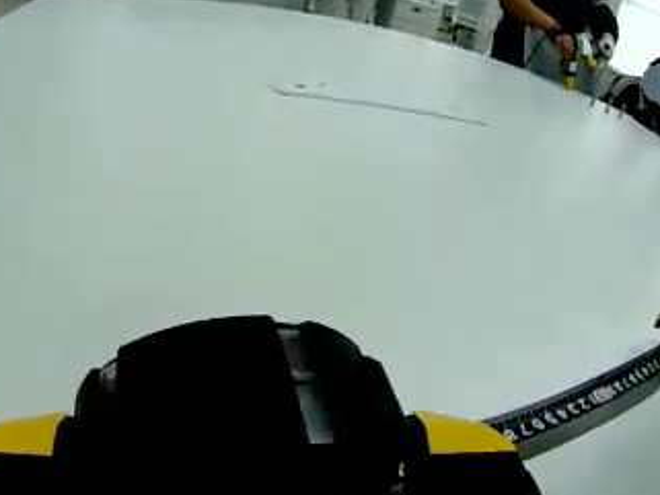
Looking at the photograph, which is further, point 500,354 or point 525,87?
point 525,87

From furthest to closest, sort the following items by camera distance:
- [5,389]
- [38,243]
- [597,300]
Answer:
[597,300] > [38,243] > [5,389]

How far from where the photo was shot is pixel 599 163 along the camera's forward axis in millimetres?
623

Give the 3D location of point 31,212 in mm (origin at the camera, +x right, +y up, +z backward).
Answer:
(-174, 19, -211)

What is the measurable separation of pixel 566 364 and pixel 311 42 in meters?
0.658

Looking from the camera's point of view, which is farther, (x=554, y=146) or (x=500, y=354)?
(x=554, y=146)

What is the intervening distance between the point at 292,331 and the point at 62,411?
114mm

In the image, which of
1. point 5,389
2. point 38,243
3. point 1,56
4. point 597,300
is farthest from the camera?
point 1,56

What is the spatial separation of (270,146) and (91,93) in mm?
189

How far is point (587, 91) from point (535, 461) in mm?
1590

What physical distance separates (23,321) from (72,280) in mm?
35

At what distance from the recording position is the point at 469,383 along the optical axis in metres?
0.207

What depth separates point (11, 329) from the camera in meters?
0.153

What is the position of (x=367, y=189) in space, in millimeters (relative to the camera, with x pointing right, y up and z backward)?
(29, 43, -329)

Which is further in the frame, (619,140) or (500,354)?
(619,140)

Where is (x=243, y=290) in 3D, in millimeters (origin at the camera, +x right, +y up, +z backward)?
(-43, -22, -216)

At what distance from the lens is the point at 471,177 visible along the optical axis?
1.326 ft

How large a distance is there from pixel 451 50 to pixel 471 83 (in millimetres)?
355

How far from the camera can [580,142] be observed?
0.699 metres

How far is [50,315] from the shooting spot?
0.166m

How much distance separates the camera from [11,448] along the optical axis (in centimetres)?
7.1

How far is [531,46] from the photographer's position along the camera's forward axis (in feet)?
4.002

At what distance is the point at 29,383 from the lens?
0.138 metres
